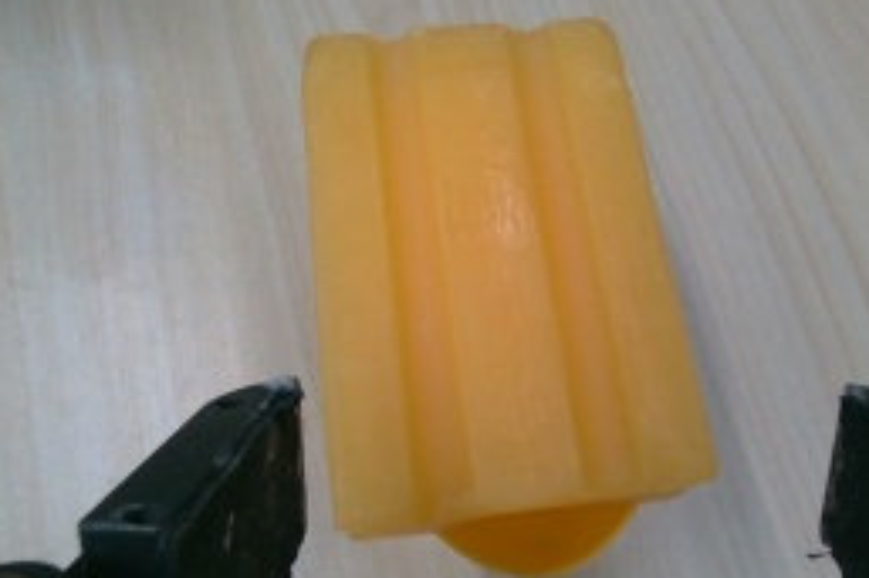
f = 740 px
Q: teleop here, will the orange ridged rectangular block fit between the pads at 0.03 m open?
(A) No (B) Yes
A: (A) No
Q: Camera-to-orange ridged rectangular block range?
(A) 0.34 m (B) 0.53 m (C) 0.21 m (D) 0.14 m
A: (D) 0.14 m
